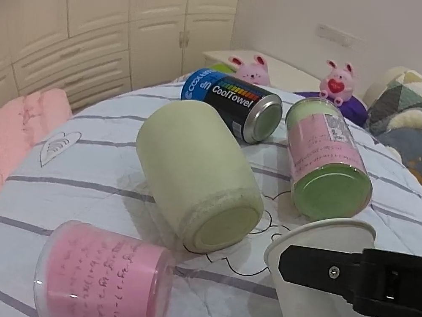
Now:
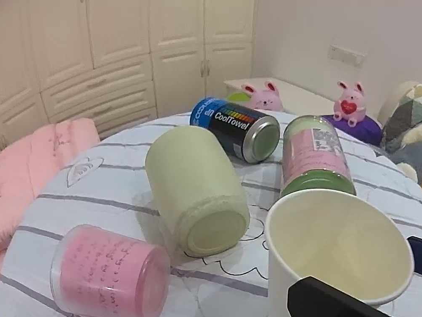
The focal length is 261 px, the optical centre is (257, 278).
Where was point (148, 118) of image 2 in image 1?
[123, 88]
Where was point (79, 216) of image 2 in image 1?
[56, 202]
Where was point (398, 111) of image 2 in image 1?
[386, 95]
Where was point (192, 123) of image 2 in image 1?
[184, 96]
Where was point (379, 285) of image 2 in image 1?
hidden
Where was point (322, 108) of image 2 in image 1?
[307, 85]
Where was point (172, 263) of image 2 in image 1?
[176, 262]
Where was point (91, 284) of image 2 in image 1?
[87, 302]
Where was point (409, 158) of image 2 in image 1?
[394, 143]
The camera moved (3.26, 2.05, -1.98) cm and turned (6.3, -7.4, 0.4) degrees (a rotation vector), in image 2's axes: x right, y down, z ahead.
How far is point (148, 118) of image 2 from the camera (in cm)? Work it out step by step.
Match in image 1: (123, 88)
Lens distortion: too large to triangulate
Estimated depth ~ 154.2 cm
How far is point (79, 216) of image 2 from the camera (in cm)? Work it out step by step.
Match in image 1: (56, 202)
Lens distortion: too large to triangulate
Estimated depth ~ 23.4 cm
